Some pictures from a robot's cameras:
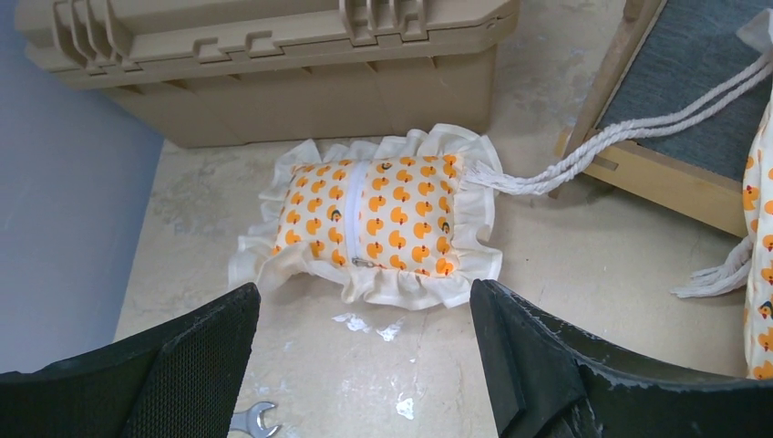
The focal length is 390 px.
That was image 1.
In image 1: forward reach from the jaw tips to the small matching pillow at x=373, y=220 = 0.163 m
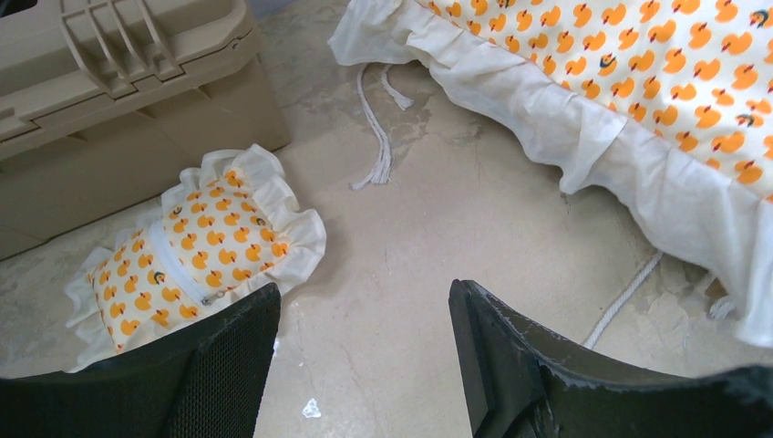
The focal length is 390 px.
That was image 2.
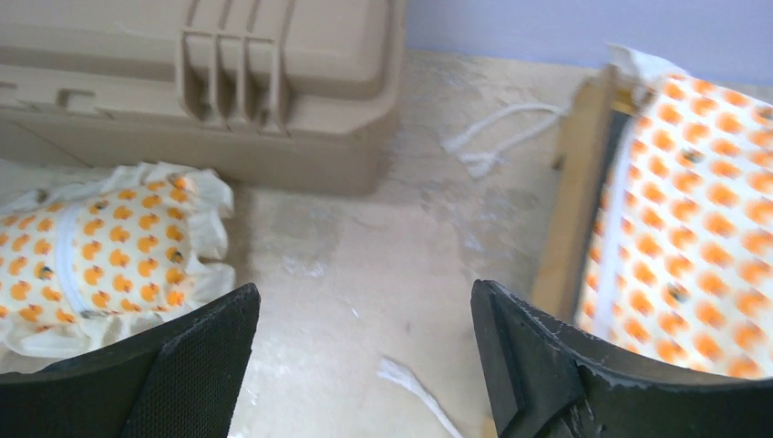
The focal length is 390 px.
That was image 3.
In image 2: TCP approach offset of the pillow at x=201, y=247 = 0.147 m
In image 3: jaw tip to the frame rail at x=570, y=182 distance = 0.247 m
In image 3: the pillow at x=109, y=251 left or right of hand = Left
